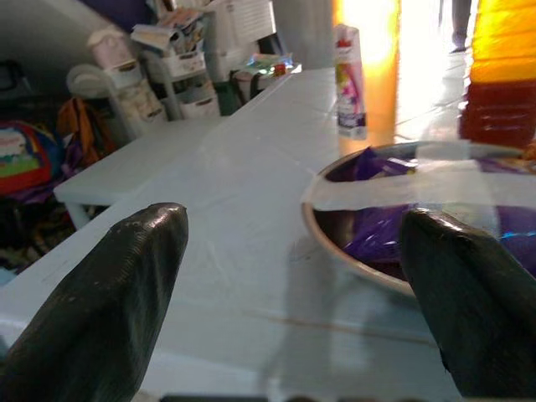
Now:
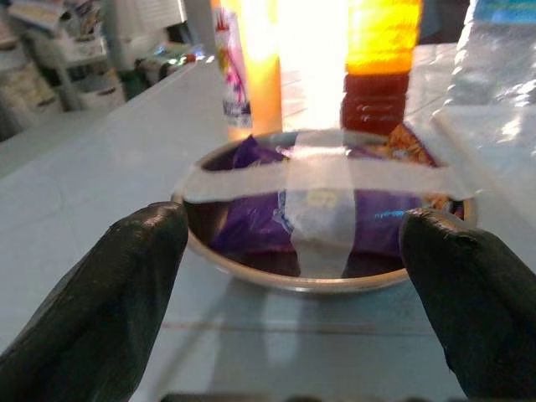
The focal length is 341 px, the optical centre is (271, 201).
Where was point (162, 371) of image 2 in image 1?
[306, 365]
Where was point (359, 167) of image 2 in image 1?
[497, 181]
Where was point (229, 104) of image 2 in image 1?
[344, 116]
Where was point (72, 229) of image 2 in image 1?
[204, 229]
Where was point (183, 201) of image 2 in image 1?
[312, 209]
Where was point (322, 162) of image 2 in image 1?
[452, 176]
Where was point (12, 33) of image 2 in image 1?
[131, 55]
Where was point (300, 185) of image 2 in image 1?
[432, 199]
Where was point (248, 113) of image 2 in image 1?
[363, 125]
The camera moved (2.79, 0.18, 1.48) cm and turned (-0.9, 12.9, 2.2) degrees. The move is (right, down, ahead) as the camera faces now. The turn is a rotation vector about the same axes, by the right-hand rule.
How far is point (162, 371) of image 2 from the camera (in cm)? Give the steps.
In image 1: (306, 365)
Lens distortion: small
Corrected for the turn = (306, 365) rotated by (0.9, -12.9, -2.2) degrees = (235, 359)
Disparity in x = 235 - 162 = 73 px
Pixels from centre = 235 - 271 = -36 px
Depth = (focal length * move right - pixels from centre * move ahead) / disparity = (341 * 2.79 - (-36) * 1.48) / 73 = (951.39 - (-53.28)) / 73 = 1004.67 / 73 = 13.8 cm
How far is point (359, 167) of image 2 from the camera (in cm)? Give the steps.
In image 1: (497, 181)
Lens distortion: small
Corrected for the turn = (497, 181) rotated by (0.9, -12.9, -2.2) degrees = (399, 172)
Disparity in x = 399 - 359 = 40 px
Pixels from centre = 399 - 271 = 128 px
Depth = (focal length * move right - pixels from centre * move ahead) / disparity = (341 * 2.79 - 128 * 1.48) / 40 = (951.39 - 189.44) / 40 = 761.95 / 40 = 19.0 cm
